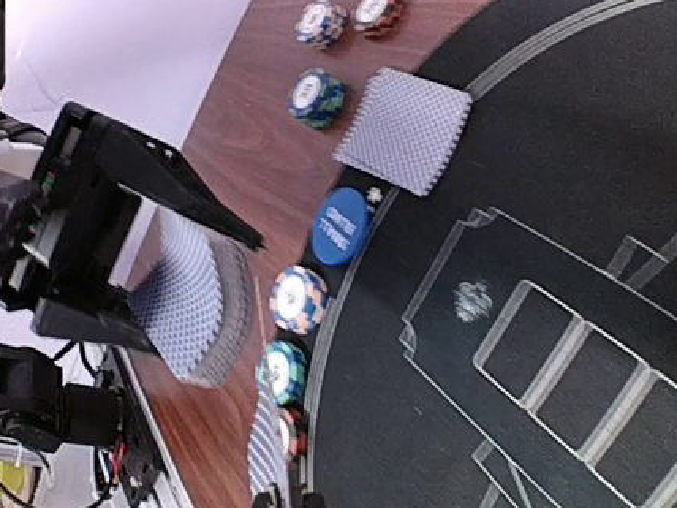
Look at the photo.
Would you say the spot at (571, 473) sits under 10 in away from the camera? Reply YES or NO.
YES
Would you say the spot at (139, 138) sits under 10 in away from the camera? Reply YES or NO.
YES
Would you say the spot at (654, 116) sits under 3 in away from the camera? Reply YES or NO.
NO
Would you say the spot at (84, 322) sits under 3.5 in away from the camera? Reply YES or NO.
NO
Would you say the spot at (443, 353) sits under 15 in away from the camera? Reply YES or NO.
YES
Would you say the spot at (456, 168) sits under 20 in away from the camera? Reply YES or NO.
YES
